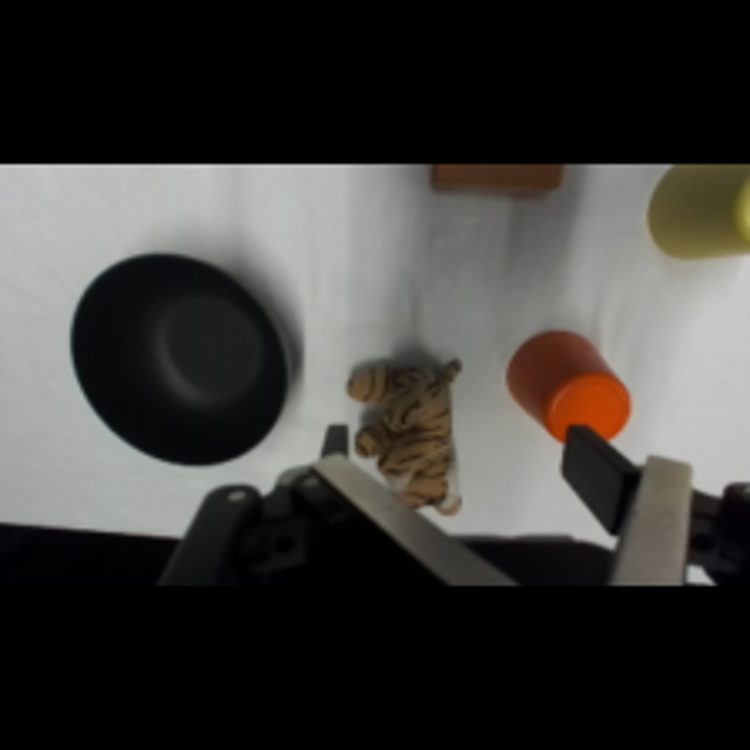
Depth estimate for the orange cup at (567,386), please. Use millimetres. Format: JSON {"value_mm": 272}
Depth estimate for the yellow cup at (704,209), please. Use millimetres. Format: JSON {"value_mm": 255}
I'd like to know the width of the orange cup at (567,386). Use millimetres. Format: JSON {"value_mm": 59}
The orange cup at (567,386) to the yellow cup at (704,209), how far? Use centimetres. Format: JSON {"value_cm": 13.8}
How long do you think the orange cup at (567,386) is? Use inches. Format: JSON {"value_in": 3.6}
